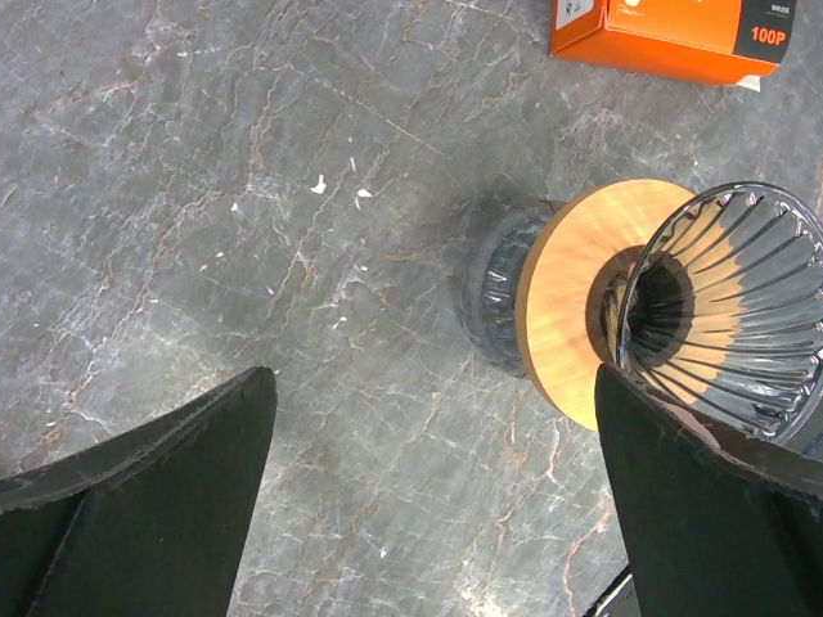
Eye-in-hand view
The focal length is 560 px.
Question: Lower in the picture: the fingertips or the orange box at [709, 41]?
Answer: The fingertips

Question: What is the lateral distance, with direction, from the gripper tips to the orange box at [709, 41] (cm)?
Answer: Right 16cm

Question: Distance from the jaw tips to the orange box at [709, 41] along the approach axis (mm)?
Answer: 234mm

